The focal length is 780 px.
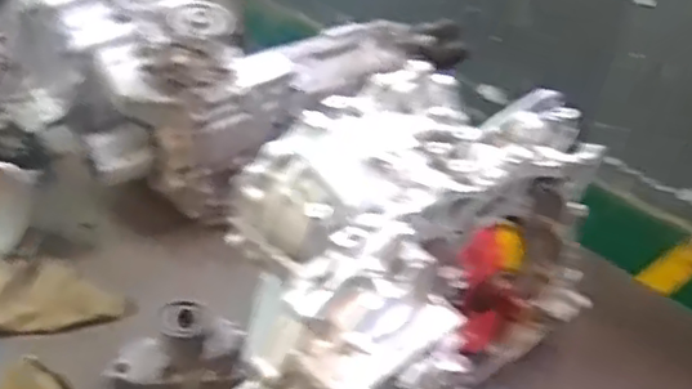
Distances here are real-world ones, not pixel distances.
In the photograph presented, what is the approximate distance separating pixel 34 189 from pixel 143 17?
0.34 meters

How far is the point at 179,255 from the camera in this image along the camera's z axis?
1.30 m

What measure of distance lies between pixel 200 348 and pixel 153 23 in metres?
0.54

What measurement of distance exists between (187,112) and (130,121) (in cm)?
9.7

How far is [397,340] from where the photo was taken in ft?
2.42

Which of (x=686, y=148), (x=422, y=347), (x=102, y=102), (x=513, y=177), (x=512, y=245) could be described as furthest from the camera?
(x=686, y=148)

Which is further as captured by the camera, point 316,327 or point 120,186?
point 120,186

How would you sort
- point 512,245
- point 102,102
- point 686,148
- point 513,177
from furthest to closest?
point 686,148 → point 102,102 → point 512,245 → point 513,177

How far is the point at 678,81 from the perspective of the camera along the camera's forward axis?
106.47 inches

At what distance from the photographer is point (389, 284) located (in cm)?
75.3

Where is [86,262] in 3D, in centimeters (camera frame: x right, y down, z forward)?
(-44.1, 11.5, 130.4)

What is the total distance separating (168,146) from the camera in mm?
1216

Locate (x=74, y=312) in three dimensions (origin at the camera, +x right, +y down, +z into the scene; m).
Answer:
(-0.405, 0.175, 1.136)

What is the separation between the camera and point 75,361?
1082mm

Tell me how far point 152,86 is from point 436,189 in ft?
1.79

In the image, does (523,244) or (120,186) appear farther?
(120,186)

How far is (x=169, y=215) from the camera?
1.29 meters

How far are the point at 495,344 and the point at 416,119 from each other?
360 mm

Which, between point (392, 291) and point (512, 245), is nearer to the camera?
point (392, 291)

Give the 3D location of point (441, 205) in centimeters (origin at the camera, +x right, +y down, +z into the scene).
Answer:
(9.5, 1.2, 80.2)

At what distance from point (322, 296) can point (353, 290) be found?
31 mm

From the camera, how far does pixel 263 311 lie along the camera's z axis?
840 millimetres

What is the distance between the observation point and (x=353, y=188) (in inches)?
31.91
